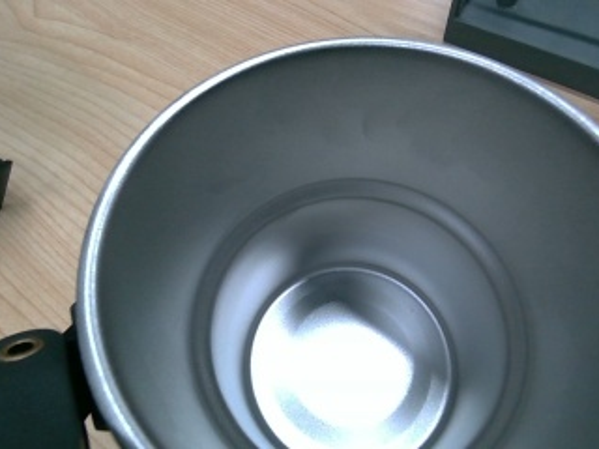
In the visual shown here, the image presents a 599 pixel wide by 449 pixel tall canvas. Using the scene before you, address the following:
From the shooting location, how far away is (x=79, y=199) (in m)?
0.167

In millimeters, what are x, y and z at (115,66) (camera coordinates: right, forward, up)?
(-93, 209, 80)

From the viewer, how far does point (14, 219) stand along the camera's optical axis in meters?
0.164

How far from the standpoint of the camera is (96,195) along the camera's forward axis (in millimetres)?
168

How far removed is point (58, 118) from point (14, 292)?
0.087 meters

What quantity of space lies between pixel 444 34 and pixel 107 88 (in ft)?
0.555

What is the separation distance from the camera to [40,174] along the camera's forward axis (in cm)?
17.5

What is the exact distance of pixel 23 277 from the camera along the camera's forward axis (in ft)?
0.494

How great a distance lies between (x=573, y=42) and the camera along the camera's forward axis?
175mm

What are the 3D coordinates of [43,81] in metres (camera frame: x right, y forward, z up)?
(-0.128, 0.208, 0.072)

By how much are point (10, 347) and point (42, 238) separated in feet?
0.357

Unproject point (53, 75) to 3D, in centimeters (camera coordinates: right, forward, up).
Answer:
(-12.4, 20.9, 7.5)

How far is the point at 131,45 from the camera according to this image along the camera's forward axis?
21.7 cm

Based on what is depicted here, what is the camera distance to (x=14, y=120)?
0.194m

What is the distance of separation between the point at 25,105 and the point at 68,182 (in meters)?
0.059

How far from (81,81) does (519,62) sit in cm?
21.3

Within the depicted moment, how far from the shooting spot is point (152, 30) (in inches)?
8.77

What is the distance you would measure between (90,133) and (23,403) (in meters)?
0.157
